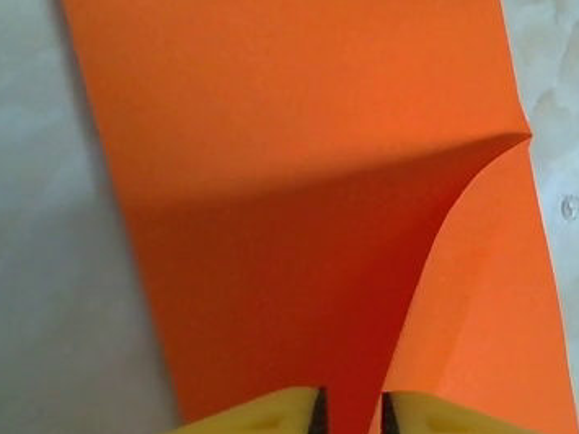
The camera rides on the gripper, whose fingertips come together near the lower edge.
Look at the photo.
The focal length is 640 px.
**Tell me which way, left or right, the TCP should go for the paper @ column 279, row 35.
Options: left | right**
left

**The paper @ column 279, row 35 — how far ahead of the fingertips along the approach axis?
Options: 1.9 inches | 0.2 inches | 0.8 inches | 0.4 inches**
1.9 inches

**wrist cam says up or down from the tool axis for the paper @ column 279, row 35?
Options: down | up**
up

